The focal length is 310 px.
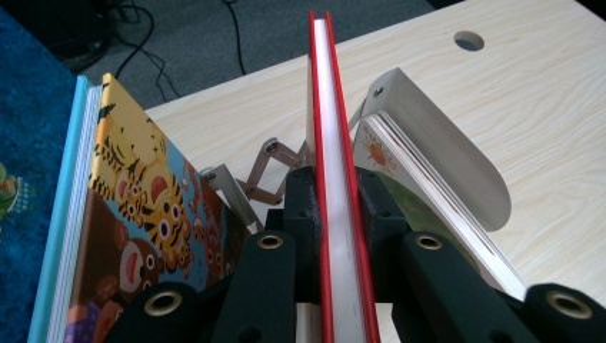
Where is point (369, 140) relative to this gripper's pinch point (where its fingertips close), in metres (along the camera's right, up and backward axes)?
(0.051, 0.036, -0.169)

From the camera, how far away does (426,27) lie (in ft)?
1.707

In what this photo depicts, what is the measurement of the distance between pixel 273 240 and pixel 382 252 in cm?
2.8

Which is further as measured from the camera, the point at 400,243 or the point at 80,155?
the point at 80,155

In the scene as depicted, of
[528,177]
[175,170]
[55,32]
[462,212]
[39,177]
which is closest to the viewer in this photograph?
[39,177]

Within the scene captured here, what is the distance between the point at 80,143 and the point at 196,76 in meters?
1.346

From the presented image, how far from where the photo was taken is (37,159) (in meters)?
0.087

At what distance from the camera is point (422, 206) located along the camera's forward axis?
25.2cm

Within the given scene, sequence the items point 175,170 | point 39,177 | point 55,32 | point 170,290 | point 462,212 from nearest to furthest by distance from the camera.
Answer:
point 170,290
point 39,177
point 175,170
point 462,212
point 55,32

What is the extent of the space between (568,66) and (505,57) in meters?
0.096

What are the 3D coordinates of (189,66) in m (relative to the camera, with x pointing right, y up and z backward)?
(-0.498, 0.462, -1.355)

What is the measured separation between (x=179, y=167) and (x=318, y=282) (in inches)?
4.43

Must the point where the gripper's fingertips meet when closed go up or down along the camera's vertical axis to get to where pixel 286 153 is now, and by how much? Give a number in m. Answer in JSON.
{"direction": "up", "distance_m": 0.022}

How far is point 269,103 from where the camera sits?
43.9 cm

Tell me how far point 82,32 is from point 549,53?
5.174 feet

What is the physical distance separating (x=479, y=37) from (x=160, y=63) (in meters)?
1.276

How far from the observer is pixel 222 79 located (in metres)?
1.324

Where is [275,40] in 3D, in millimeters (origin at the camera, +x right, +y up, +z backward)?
(-129, 607, -1435)

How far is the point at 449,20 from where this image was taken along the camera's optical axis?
53.0 cm

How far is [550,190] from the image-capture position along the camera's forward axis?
0.384m

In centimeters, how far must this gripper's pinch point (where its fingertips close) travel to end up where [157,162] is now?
8.0

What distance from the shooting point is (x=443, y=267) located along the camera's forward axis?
6.3cm

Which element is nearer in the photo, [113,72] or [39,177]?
[39,177]

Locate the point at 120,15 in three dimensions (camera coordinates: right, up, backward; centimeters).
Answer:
(-89.0, 76.6, -150.2)

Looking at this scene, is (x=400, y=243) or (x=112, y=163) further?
(x=112, y=163)

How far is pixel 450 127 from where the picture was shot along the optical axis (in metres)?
0.217

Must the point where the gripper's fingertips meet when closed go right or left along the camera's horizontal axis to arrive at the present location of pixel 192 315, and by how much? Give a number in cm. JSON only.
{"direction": "left", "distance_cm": 3.0}
